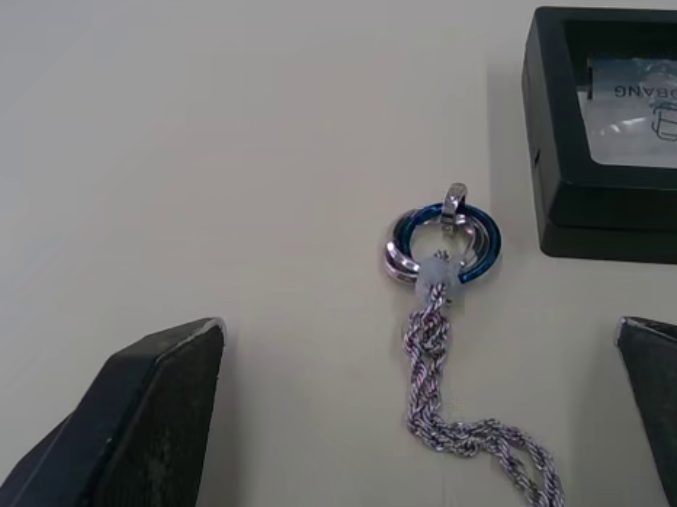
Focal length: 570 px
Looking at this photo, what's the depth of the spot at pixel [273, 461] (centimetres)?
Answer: 9.6
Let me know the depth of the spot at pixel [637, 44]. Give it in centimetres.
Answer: 14.3
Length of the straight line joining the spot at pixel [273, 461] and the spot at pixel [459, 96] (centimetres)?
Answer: 10.9
